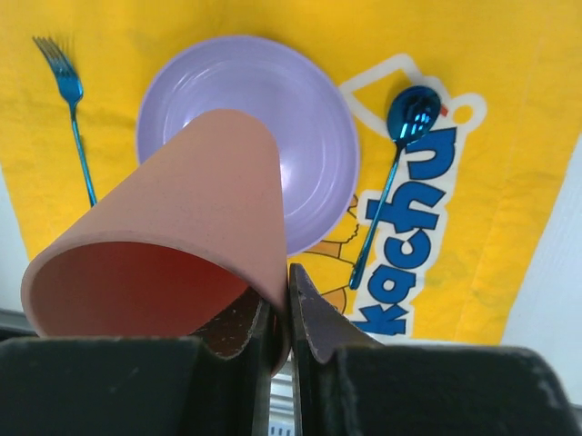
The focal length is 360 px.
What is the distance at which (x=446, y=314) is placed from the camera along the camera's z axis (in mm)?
374

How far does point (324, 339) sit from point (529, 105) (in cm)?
29.8

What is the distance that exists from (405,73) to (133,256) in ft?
0.800

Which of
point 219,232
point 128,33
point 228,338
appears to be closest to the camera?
point 228,338

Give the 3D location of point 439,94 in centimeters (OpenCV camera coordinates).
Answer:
(12.0, -10.3, 28.6)

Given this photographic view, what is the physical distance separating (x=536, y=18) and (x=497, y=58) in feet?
0.108

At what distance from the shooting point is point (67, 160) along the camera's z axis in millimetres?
363

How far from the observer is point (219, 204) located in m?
0.116

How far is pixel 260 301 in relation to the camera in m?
0.101

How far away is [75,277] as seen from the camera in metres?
0.130

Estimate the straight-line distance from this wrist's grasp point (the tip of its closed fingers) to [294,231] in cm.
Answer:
19.8

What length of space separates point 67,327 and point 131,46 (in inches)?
10.50

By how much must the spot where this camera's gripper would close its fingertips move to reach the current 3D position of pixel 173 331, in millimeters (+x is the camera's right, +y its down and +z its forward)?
(-49, 29, 9)

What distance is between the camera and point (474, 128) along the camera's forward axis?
0.293 meters

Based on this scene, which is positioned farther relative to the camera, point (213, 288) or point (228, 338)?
point (213, 288)

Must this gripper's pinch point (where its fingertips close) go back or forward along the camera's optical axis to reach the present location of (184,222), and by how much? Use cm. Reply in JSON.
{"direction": "back", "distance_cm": 4.8}

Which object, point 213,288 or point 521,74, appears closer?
point 213,288

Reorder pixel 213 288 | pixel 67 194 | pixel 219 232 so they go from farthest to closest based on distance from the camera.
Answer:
pixel 67 194
pixel 213 288
pixel 219 232

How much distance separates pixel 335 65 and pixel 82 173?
0.905 ft

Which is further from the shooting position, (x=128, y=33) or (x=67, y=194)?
(x=67, y=194)

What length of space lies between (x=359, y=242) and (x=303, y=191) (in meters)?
0.077

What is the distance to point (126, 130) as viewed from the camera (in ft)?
1.113

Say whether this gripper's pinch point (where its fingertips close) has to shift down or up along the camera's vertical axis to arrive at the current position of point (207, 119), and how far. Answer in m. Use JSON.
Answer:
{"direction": "up", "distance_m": 0.074}

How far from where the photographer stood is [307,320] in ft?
0.289

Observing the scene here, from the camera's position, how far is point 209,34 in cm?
29.2

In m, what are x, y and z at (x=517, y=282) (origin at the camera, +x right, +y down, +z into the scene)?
(0.223, 0.061, 0.347)

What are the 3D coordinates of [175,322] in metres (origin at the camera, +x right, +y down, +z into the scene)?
(-0.053, 0.046, 0.161)
